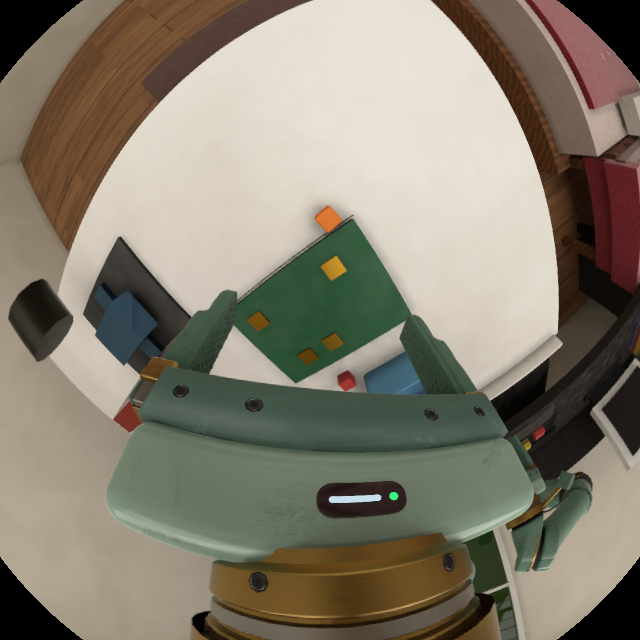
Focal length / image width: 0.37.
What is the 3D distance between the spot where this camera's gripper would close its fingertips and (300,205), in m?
0.205

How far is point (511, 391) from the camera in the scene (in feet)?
2.640

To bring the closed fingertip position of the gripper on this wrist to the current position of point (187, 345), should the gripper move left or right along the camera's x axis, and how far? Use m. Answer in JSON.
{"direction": "left", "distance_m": 0.057}

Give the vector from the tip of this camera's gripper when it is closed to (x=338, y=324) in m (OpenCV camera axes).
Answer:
(0.026, 0.010, 0.218)

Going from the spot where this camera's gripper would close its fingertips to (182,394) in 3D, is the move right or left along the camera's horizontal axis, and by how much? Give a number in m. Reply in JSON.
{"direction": "left", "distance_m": 0.038}

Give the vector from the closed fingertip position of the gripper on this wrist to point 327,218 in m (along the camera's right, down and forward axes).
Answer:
(0.007, -0.122, 0.124)

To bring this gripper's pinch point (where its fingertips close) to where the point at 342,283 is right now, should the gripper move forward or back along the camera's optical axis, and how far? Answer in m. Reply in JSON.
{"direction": "forward", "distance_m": 0.184}

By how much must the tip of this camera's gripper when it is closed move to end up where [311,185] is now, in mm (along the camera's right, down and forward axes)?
(-13, -172, 125)

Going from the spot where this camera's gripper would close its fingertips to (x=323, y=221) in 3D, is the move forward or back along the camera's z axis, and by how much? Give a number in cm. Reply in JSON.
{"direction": "forward", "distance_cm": 12.6}

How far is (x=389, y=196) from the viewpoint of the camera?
0.285 meters

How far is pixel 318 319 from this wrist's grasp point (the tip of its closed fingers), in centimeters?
21.2

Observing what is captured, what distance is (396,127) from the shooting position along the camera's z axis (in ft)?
0.769

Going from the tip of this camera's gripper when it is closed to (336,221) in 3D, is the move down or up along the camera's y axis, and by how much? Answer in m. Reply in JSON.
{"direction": "up", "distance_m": 0.119}

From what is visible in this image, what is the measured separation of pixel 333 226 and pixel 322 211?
0.023 meters

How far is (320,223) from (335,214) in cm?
2.2

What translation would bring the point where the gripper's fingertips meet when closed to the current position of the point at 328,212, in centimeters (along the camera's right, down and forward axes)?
(0.8, -12.9, 12.1)

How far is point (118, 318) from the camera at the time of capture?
27.7cm

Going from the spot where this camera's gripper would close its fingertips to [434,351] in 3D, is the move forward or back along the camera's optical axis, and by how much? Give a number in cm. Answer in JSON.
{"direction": "back", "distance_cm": 3.5}

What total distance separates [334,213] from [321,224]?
2.1cm

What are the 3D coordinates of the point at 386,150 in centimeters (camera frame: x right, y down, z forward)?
(8.7, -22.3, 25.2)
